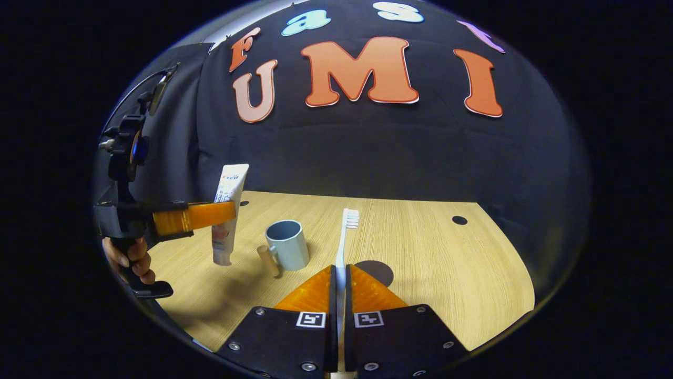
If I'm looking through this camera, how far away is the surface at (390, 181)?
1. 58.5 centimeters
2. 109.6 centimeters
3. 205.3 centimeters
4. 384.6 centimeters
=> 1
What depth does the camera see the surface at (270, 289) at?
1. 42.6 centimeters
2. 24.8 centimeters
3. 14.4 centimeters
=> 2
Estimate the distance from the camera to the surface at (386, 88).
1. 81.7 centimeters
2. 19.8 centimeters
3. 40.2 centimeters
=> 3
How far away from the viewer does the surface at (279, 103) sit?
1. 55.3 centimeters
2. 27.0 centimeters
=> 1
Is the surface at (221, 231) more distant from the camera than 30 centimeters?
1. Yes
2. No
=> 2
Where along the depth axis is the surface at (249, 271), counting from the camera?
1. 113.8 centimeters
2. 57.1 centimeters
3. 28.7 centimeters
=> 3
